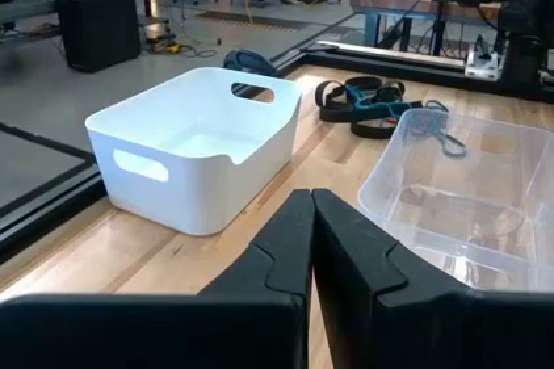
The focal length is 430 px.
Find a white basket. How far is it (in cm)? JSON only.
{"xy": [192, 143], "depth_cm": 49.3}
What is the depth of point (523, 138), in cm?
37.6
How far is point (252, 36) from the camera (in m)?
4.448
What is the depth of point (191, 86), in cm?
49.2
